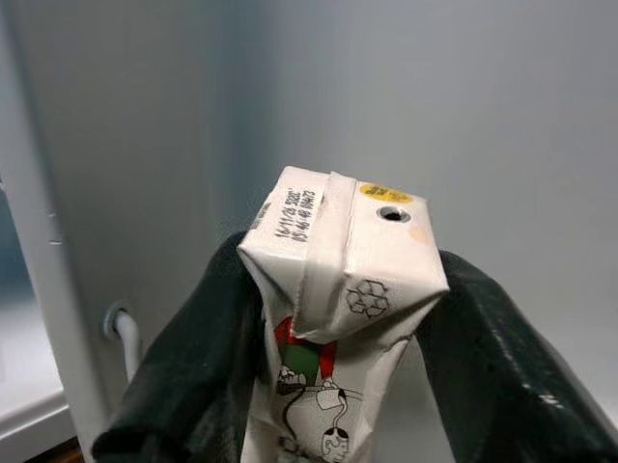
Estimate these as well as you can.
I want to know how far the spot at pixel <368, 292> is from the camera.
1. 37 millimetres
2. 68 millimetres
2
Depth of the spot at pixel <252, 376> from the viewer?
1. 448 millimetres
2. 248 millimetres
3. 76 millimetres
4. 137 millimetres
3
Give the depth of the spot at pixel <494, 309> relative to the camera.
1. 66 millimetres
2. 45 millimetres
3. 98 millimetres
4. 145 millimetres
1
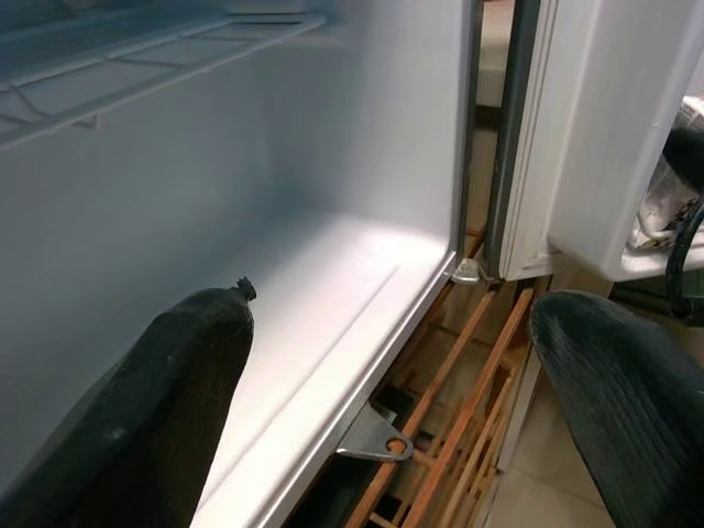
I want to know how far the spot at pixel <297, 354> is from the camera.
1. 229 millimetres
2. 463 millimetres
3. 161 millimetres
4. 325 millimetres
4
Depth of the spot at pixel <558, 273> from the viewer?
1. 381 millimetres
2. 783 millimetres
1
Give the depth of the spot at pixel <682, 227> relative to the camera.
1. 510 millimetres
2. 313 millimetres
2
